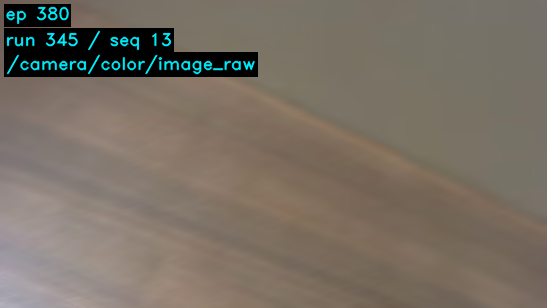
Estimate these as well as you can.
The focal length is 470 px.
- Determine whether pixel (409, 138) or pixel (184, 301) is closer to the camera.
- Pixel (184, 301).
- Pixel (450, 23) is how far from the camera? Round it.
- 49 cm.
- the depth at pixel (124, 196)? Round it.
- 42 cm.
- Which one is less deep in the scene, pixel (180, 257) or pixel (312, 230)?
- Pixel (180, 257).
